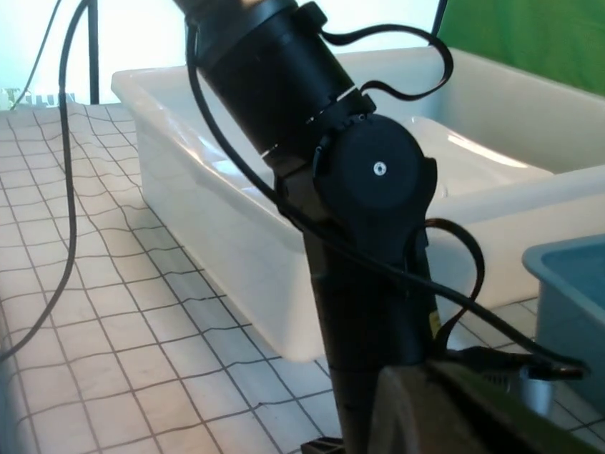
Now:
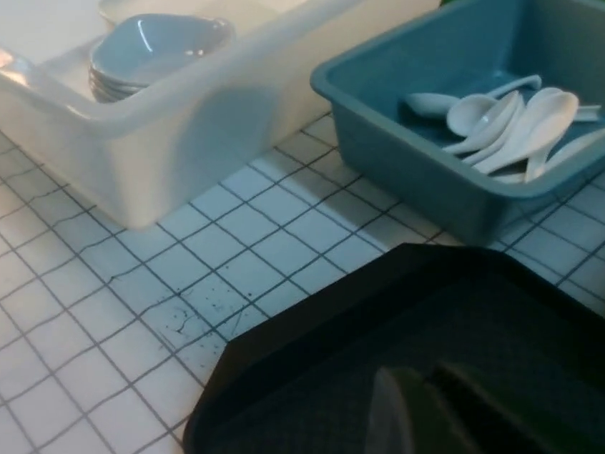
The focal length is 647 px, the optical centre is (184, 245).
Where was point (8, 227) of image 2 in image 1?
[157, 319]
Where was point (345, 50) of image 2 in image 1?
[560, 239]
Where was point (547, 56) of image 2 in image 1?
out of view
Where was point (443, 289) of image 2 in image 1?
out of view
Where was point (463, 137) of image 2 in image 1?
out of view
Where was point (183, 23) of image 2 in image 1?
hidden
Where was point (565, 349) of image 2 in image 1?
out of view
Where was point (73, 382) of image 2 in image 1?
out of view
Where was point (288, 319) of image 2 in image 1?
out of view
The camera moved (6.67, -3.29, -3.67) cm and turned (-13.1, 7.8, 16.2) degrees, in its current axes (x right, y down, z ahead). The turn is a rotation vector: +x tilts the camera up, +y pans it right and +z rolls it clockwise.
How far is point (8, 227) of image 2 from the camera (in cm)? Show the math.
In image 1: (157, 319)
Lens distortion: small
Without the rotation = (157, 319) rotated by (13.1, -7.8, -16.2) degrees = (70, 189)
Shift in x = 70 − 8 = 62 px
Pixels from centre = 70 − 184 = -114 px
Depth = (focal length × move right − pixels from centre × move ahead) / shift = (647 × 6.67 − (-114) × (-3.67)) / 62 = (4315.49 − 418.38) / 62 = 3897.11 / 62 = 62.9 cm
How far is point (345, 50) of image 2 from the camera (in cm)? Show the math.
In image 1: (560, 239)
Lens distortion: small
Without the rotation = (560, 239) rotated by (13.1, -7.8, -16.2) degrees = (428, 3)
Shift in x = 428 − 345 = 83 px
Pixels from centre = 428 − 184 = 244 px
Depth = (focal length × move right − pixels from centre × move ahead) / shift = (647 × 6.67 − 244 × (-3.67)) / 83 = (4315.49 − (-895.48)) / 83 = 5210.97 / 83 = 62.8 cm
